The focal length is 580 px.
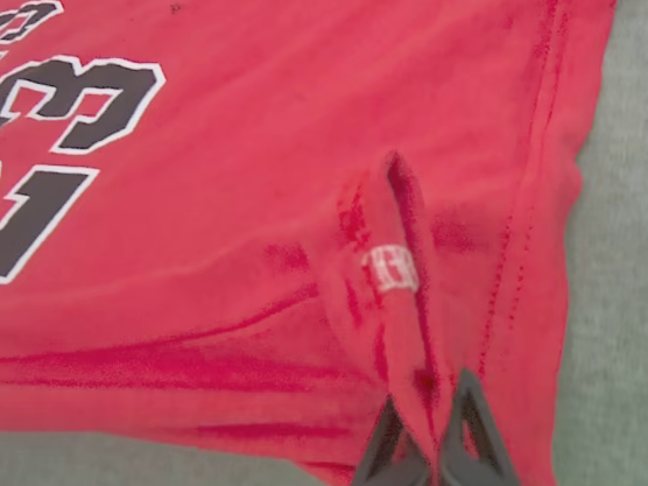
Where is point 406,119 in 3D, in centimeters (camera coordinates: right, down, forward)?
(2.3, -3.5, 16.2)

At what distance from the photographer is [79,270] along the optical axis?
0.542 feet

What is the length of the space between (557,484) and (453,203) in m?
0.068

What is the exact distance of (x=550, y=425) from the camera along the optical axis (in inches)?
4.67

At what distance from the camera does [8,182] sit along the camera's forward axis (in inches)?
7.79

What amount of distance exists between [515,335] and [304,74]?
0.352ft

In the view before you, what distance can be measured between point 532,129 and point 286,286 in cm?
7.6

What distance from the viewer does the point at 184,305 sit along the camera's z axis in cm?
13.8

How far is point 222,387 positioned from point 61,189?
0.090 meters

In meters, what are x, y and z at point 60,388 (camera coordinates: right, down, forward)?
(-0.065, 0.037, 0.152)

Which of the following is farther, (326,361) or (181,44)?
(181,44)

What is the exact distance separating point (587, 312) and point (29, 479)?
0.156 metres

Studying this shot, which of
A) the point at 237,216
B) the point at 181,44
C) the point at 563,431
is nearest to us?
the point at 563,431

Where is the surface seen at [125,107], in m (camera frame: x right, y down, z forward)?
(-0.064, -0.044, 0.203)

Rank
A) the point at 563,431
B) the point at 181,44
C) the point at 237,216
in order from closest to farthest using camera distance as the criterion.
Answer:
1. the point at 563,431
2. the point at 237,216
3. the point at 181,44

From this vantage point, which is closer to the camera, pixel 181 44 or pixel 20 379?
pixel 20 379

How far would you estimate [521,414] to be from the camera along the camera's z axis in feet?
0.388

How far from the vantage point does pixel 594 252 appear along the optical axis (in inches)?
5.33

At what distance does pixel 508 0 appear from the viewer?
0.170m

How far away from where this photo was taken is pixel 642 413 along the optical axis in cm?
11.6

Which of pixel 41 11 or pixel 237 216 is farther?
pixel 41 11

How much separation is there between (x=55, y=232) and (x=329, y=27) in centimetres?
10.4

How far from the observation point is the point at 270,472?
141 mm
